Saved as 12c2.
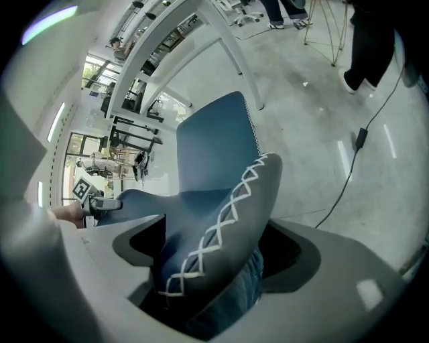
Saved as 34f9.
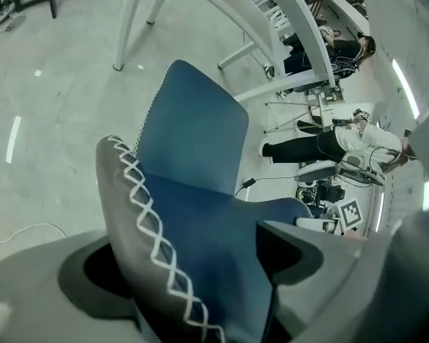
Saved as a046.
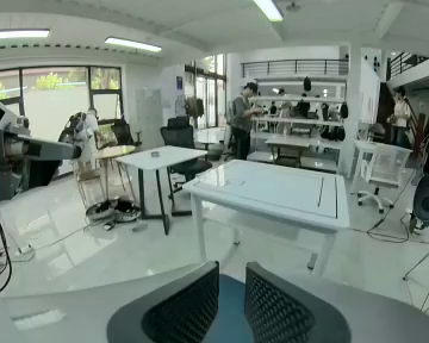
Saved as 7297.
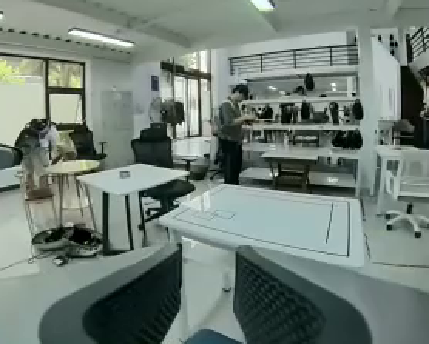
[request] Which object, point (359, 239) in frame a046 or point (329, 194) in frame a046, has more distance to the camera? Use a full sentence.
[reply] Of the two, point (359, 239) in frame a046 and point (329, 194) in frame a046, the farther is point (359, 239) in frame a046.
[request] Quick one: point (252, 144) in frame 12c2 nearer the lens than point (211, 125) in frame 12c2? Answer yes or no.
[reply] yes
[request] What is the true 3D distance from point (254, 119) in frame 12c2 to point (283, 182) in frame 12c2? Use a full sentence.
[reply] The segment joining point (254, 119) in frame 12c2 and point (283, 182) in frame 12c2 has a length of 0.505 m.
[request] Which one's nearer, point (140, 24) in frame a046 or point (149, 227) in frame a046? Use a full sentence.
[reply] From the camera's viewpoint, the closer of point (140, 24) in frame a046 and point (149, 227) in frame a046 is point (149, 227) in frame a046.
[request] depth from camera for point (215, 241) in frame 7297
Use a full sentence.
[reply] The camera sees point (215, 241) in frame 7297 at a depth of 0.864 m.
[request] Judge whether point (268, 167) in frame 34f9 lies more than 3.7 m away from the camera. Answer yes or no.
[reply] no
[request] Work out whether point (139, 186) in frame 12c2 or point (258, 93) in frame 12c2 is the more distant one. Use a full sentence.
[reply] Of the two, point (139, 186) in frame 12c2 and point (258, 93) in frame 12c2, the farther is point (139, 186) in frame 12c2.
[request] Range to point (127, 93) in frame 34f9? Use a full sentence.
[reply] The z-distance from the camera to point (127, 93) in frame 34f9 is 0.521 m.
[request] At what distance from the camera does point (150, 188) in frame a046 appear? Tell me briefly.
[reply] The depth of point (150, 188) in frame a046 is 2.785 m.
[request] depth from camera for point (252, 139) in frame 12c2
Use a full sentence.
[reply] The camera is separated from point (252, 139) in frame 12c2 by 0.299 m.
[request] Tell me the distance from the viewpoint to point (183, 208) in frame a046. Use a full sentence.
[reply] From where the picture was taken, point (183, 208) in frame a046 is about 2.207 m away.
